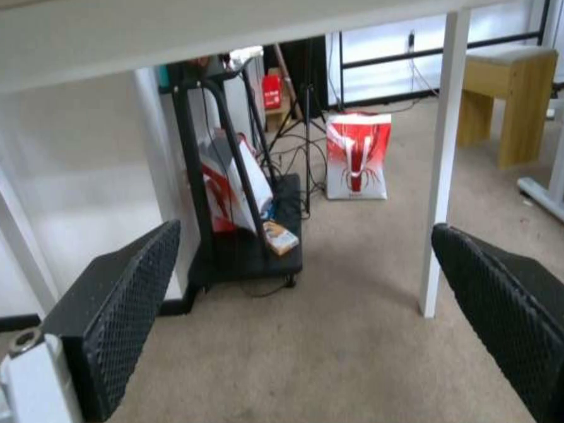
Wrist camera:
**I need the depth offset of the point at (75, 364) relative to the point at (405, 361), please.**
Approx. -29.2 inches.

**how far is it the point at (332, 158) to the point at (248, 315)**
Approx. 28.5 inches.

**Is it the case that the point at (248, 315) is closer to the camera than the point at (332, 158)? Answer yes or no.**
Yes.

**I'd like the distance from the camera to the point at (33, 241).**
Approx. 37.7 inches.

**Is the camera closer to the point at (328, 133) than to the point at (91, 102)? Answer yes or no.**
No.

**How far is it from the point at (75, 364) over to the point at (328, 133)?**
Approx. 56.4 inches.

